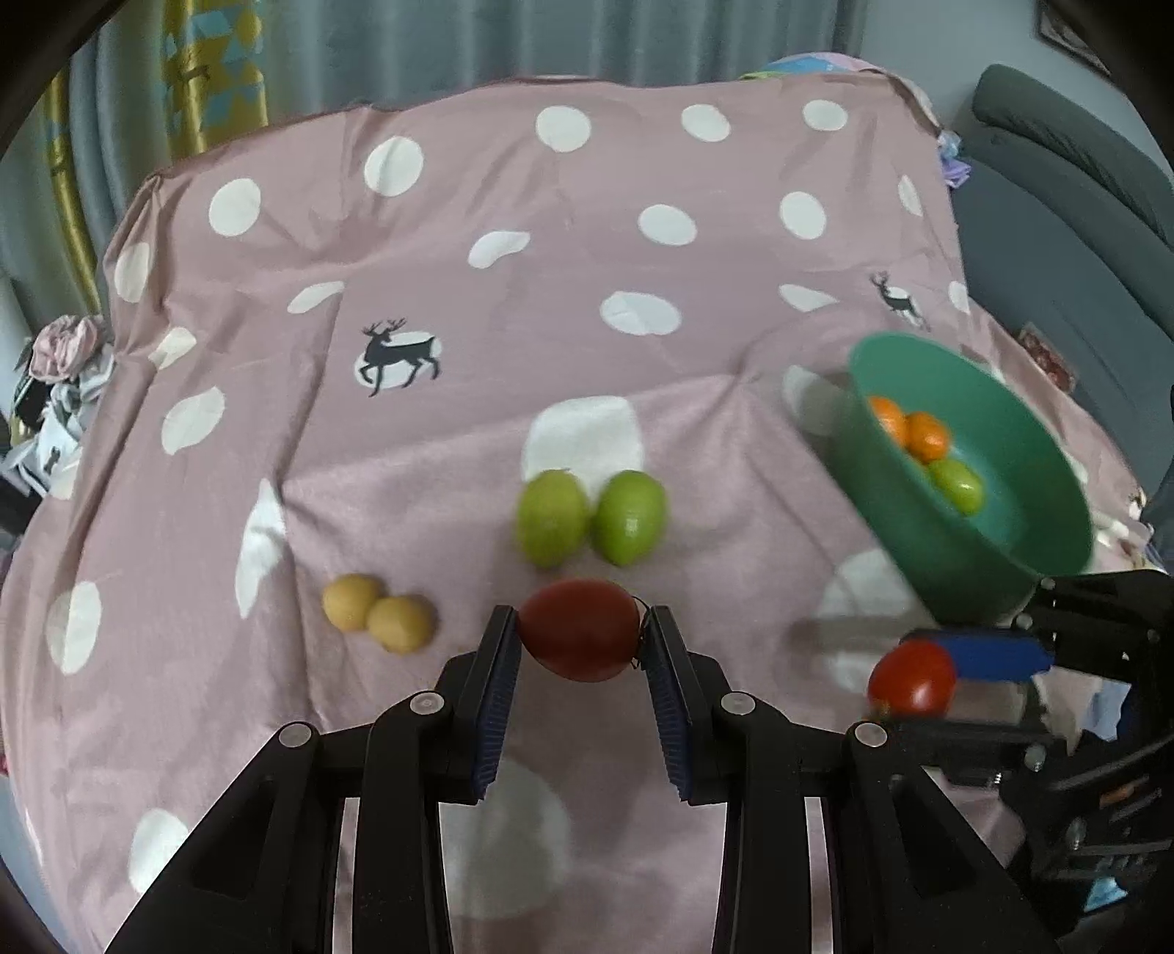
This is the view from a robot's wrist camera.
- the bedspread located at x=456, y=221 z-depth: 41.6 cm
- estimated depth of the dark red tomato: 10.5 cm
